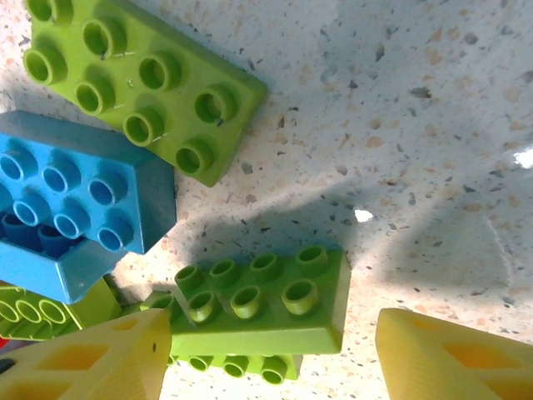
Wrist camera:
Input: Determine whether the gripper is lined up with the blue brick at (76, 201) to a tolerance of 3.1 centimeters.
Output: no
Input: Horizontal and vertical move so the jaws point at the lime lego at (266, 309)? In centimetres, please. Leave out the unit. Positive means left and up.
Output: 0.2, 0.4
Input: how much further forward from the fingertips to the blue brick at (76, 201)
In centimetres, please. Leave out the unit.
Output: 2.2
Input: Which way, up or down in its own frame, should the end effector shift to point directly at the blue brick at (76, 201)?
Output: up
